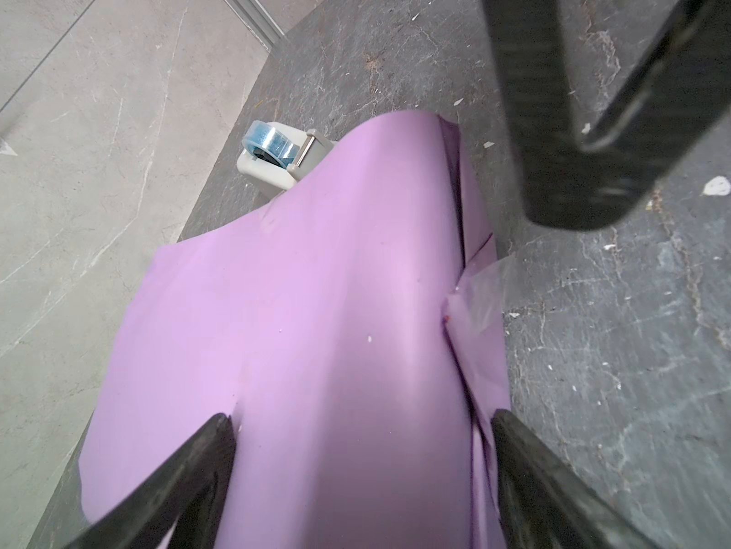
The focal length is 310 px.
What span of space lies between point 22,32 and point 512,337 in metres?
0.63

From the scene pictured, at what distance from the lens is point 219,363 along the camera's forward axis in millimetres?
122

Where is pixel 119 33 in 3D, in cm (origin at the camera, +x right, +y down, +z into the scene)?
(-37.2, -34.1, 44.3)

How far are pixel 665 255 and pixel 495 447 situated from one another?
0.10m

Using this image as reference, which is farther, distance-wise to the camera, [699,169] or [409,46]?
[409,46]

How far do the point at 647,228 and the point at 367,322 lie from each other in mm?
117

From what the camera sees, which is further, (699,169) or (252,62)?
(252,62)

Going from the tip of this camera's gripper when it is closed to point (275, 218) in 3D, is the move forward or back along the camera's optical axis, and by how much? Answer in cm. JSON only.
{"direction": "forward", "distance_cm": 4.6}

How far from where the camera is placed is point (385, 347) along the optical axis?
0.269 feet

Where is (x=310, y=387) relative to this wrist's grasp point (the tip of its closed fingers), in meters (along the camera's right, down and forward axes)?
(-0.013, -0.018, -0.010)

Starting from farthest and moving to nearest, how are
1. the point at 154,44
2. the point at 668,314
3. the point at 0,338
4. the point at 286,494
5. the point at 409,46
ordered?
1. the point at 154,44
2. the point at 0,338
3. the point at 409,46
4. the point at 668,314
5. the point at 286,494

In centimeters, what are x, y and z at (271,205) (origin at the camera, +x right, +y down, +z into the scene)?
(-4.7, -3.3, 15.2)

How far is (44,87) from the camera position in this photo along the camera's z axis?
1.250ft

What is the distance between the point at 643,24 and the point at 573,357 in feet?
0.53

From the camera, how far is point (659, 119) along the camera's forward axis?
47 mm

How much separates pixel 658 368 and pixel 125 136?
614mm

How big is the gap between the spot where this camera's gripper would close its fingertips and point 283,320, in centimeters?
4.2

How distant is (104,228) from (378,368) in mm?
518

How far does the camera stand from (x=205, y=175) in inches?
21.14

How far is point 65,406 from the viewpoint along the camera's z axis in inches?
15.69

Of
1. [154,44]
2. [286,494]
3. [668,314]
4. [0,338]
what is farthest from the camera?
[154,44]

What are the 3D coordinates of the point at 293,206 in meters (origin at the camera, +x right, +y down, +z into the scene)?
(-0.031, -0.028, 0.133)

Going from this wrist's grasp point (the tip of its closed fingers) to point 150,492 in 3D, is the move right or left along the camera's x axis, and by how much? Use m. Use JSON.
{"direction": "left", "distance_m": 0.040}

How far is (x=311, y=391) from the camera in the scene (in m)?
0.09

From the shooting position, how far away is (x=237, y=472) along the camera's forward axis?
9.0 centimetres

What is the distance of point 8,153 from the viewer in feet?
1.17
